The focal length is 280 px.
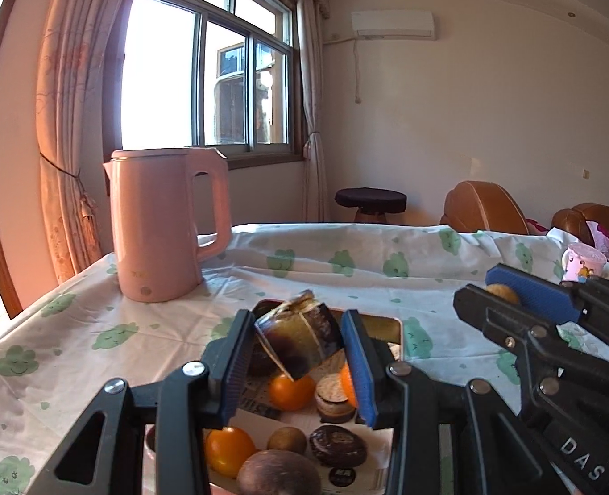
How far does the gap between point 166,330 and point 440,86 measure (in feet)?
8.846

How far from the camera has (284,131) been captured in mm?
2197

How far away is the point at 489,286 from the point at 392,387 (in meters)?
0.079

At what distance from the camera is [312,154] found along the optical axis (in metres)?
2.313

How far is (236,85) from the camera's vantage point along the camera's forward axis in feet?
5.229

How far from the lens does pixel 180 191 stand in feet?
1.121

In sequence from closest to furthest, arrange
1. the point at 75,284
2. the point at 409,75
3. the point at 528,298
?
the point at 528,298 → the point at 75,284 → the point at 409,75

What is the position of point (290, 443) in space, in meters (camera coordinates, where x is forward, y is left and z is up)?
(0.147, 0.008, -0.130)

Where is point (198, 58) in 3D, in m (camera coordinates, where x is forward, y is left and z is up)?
(1.164, 0.582, 1.054)

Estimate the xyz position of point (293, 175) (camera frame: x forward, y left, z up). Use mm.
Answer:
(2269, 90, 615)

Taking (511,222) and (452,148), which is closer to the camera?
(511,222)

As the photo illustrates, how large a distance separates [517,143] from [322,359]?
9.143 feet

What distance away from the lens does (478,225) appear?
4.103ft

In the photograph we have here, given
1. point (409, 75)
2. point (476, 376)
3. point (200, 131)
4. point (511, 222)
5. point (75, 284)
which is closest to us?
point (476, 376)

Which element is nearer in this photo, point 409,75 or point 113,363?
point 113,363

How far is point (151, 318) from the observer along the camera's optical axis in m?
0.306

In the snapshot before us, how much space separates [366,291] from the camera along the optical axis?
1.242ft

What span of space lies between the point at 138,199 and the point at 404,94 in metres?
2.539

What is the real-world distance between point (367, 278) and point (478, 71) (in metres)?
2.619

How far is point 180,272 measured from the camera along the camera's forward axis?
0.366 meters

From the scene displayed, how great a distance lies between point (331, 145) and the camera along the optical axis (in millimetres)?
2532

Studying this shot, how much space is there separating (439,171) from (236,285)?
2.397 meters

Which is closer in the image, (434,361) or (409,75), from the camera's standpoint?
(434,361)
